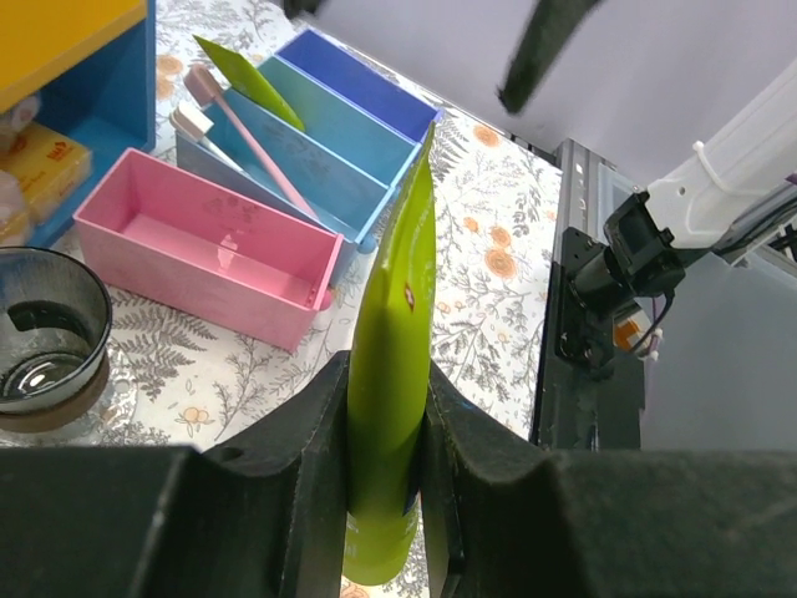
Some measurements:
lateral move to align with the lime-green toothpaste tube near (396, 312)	right by 0.3 centimetres
